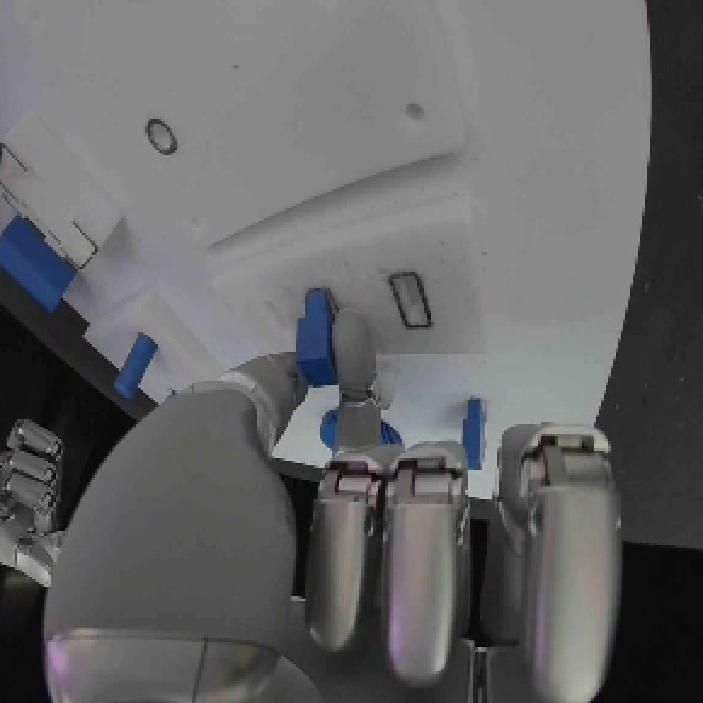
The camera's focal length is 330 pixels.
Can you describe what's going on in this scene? A grey and silver robotic hand is reaching over a white surface and holding a blue piece between its thumb and a finger. Other blue pieces lie around it, and the white surface has some dark outlined shapes on it. Another robotic hand is partly visible at the left edge.
Which one is more distant from the lens: the board at (442, 76) or the small blue peg at (316, 333)? the small blue peg
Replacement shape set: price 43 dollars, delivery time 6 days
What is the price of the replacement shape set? 43 dollars
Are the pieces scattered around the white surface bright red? No, the pieces are blue.
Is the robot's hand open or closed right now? Its thumb and one finger are closed around a piece.
